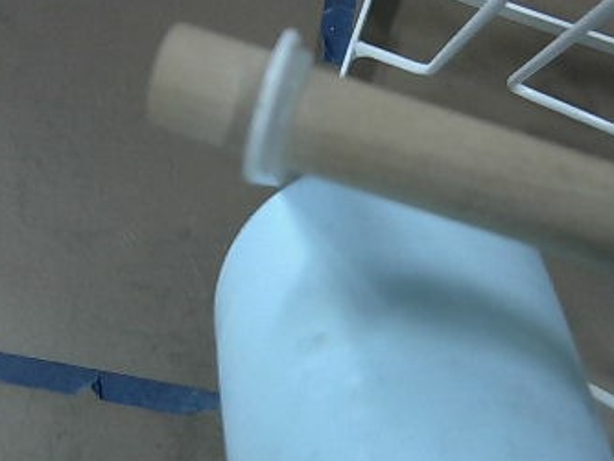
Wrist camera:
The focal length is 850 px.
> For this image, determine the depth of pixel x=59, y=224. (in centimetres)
It's 29 cm away.
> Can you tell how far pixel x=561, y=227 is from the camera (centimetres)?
11 cm or so.
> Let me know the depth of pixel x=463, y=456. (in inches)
About 4 in from the camera.
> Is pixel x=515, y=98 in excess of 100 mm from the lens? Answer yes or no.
Yes.
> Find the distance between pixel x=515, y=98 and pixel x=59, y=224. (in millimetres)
They're about 156 mm apart.
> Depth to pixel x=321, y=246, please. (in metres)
0.14 m.
